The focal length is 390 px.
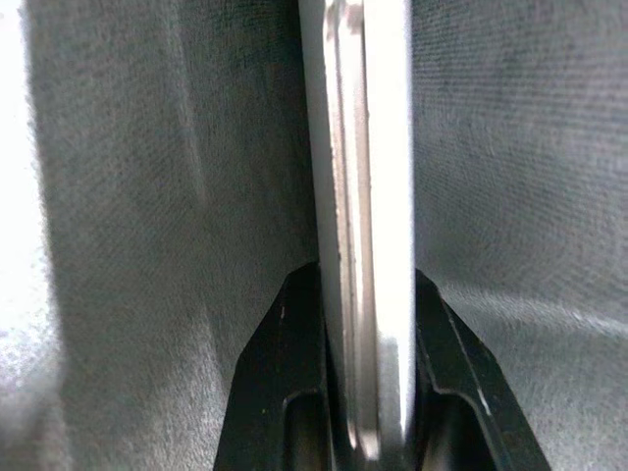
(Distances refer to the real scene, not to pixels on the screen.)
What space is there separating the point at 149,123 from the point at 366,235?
0.050 metres

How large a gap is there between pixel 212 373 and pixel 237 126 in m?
0.063

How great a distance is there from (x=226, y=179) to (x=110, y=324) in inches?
1.63

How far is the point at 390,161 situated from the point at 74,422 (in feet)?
0.248

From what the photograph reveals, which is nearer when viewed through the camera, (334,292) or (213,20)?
(334,292)

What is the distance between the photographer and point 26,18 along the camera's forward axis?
0.198 feet

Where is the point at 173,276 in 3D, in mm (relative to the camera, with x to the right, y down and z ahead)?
(-31, 9, 85)

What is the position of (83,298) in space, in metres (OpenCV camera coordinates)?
(-0.043, 0.012, 0.072)

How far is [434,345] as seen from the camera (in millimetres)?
65

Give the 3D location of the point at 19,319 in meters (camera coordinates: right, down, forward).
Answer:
(-0.050, 0.014, 0.065)

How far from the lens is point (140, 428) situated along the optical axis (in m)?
0.083

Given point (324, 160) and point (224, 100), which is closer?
point (324, 160)

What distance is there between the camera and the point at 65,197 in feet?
0.220

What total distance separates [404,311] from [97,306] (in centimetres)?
5.7

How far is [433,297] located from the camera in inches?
2.91

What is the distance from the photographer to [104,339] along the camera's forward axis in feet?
0.247

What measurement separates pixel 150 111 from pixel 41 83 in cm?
1.8

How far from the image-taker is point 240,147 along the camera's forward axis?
9.9 centimetres

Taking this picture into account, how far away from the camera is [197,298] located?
9.2 centimetres

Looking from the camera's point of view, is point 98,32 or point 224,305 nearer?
point 98,32

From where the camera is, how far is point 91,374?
0.245 feet
